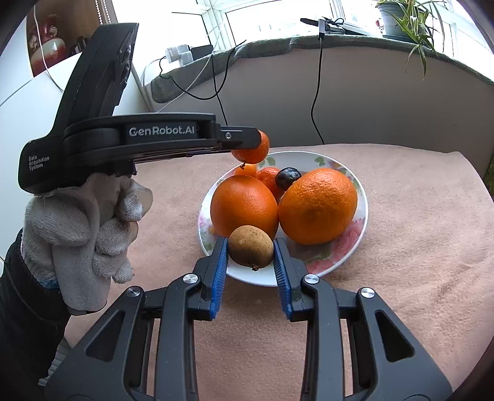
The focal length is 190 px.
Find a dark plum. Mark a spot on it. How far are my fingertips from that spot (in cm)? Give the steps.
Where the fingertips would meet: at (249, 247), depth ≈ 12.9 cm
Dark plum: at (288, 177), depth ≈ 18.8 cm
Ahead = object depth - fingertip depth = 18.8 - 12.9 = 5.9 cm
Right of the fingertips ≈ 3.9 cm
Down from the fingertips ≈ -5.4 cm
Total distance = sqrt(ahead^2 + right^2 + down^2) = sqrt(5.9^2 + 3.9^2 + (-5.4)^2) = 8.9 cm
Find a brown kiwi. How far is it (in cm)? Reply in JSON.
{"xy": [251, 250], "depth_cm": 10.7}
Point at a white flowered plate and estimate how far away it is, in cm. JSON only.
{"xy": [362, 217], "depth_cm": 14.9}
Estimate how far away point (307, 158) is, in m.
0.24
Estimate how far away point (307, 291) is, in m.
0.07
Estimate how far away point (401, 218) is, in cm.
16.2
